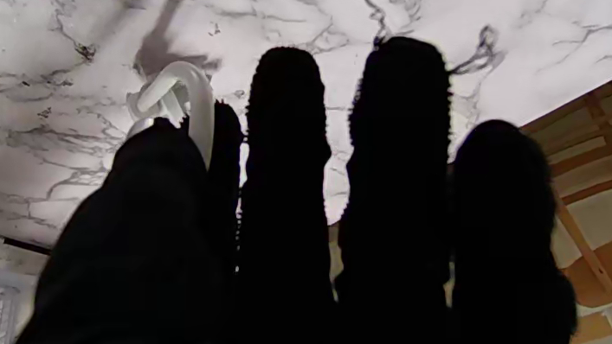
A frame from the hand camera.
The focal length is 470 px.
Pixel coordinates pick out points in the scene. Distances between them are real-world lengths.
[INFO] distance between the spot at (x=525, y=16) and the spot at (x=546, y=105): 10.6 centimeters
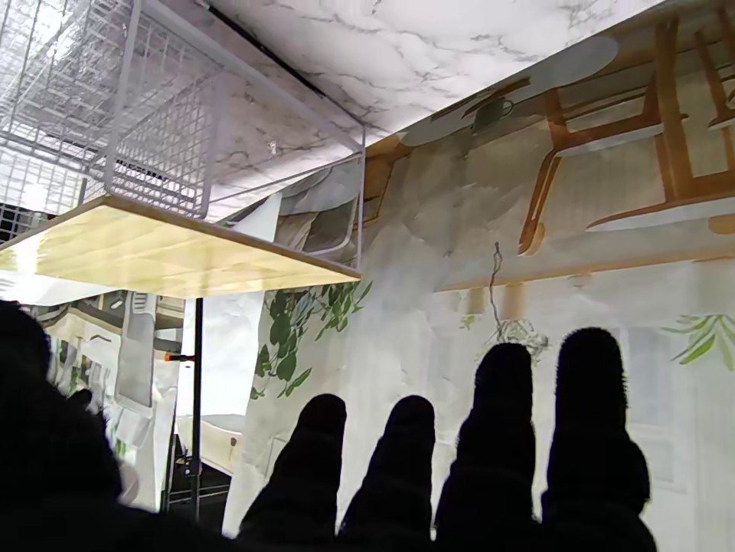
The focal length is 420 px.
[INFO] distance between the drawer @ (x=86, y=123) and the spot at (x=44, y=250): 21.3 centimeters
